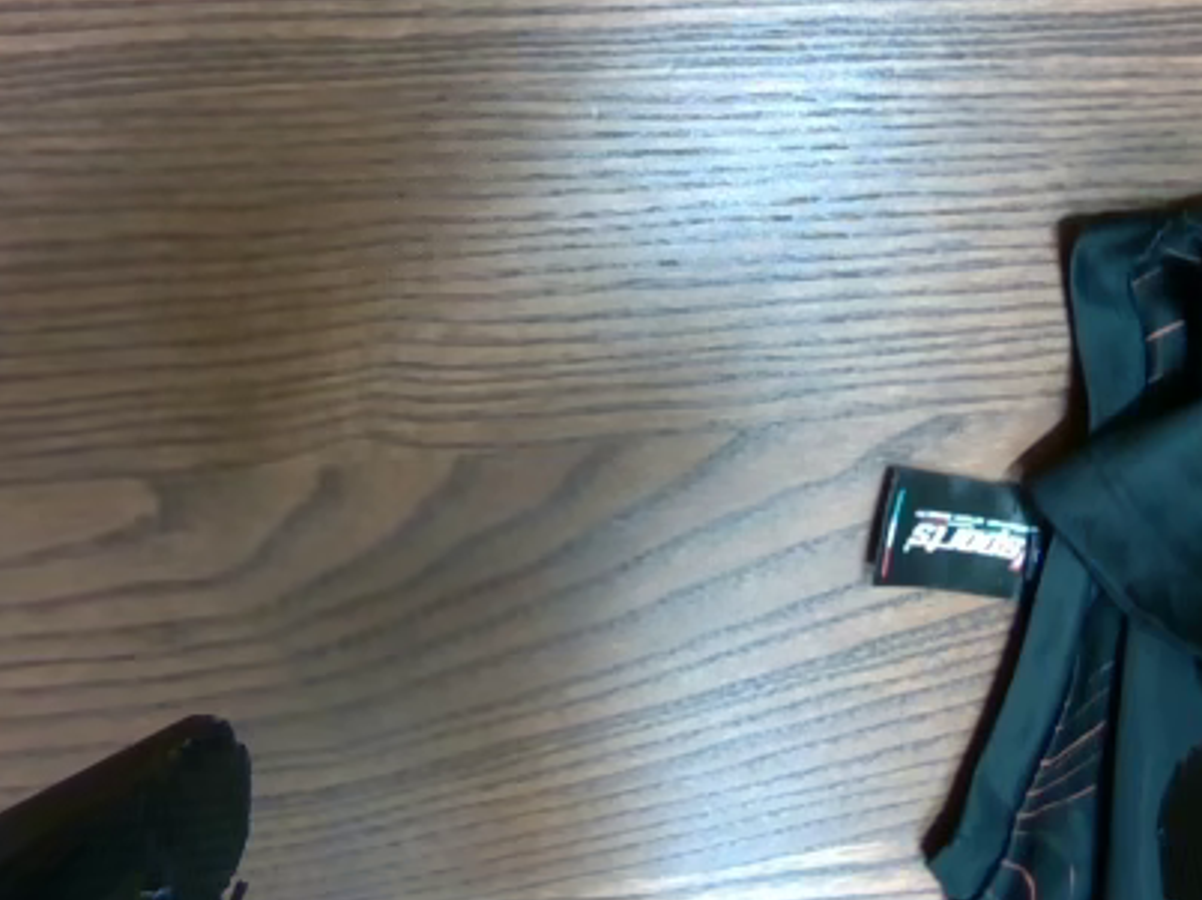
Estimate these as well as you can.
Is the small dark tag's width bigger than 2 inches? Return JSON.
Answer:
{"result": false}
